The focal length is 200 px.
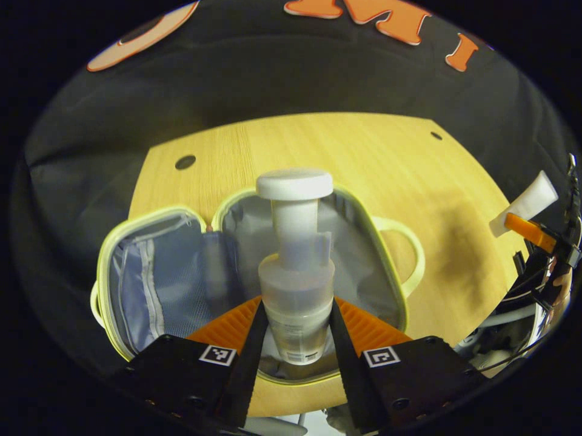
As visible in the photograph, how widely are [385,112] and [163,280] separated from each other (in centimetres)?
82.4

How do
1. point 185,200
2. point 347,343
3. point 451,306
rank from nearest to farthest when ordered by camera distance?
point 347,343, point 451,306, point 185,200

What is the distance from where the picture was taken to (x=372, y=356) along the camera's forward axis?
6.1 centimetres

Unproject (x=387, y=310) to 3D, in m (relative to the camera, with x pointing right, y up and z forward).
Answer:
(0.120, -0.131, 0.195)

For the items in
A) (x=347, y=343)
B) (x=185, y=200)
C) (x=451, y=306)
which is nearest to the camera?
(x=347, y=343)

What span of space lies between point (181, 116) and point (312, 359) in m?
0.594

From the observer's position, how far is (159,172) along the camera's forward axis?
40.9cm

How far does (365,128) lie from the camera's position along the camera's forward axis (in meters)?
0.498

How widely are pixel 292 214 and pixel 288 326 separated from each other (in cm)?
8.4

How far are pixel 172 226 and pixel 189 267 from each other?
0.087 meters

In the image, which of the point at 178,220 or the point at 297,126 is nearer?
the point at 178,220

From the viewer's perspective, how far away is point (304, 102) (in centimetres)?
45.9

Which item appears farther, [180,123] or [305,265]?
[180,123]

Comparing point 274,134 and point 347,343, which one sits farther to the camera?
point 274,134

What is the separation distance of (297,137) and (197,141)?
11.12 inches

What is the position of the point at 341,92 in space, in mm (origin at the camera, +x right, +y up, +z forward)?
(139, 415, 437)

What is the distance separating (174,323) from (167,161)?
44.0 centimetres

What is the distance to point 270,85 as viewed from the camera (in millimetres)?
371

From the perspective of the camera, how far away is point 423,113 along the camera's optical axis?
559 millimetres

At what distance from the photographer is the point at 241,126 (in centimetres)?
49.5

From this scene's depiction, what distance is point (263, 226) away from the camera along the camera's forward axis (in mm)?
328

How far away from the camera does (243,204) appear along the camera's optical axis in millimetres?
309

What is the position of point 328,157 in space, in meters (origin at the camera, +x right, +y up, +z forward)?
(0.085, 0.157, 0.417)
